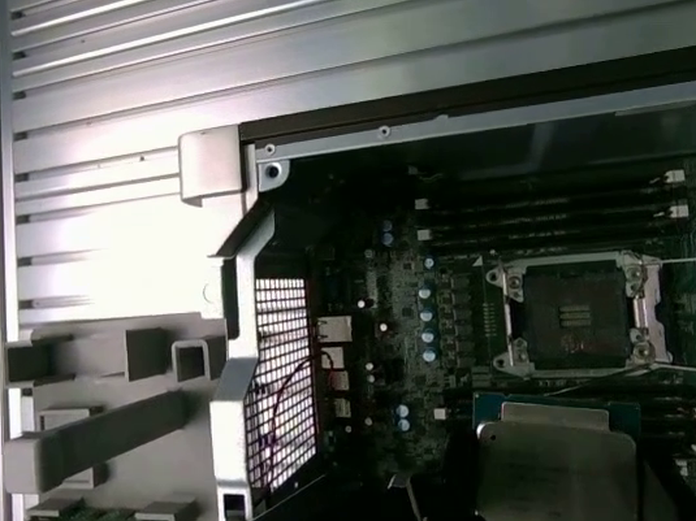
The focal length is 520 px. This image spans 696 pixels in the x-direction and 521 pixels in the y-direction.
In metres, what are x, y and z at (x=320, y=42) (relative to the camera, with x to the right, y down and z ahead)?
(-0.020, -0.162, 0.380)

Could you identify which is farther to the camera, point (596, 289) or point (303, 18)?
point (303, 18)

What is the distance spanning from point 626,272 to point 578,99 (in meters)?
0.154

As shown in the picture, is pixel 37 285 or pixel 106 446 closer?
pixel 106 446

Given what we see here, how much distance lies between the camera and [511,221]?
312 millimetres

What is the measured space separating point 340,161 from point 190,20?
0.276 metres

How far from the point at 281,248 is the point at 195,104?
21.4 centimetres

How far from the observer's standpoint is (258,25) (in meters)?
0.397

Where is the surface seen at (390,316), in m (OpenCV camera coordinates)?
(0.028, 0.036, 0.336)

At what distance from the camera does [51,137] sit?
460 mm

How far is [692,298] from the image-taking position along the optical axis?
278 mm

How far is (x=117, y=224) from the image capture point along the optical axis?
432 millimetres

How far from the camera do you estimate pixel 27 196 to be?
1.535 ft

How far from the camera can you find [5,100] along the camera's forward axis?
475 millimetres

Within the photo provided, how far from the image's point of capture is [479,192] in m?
0.319

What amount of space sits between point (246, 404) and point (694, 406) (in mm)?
239

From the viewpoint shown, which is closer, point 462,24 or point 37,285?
point 462,24
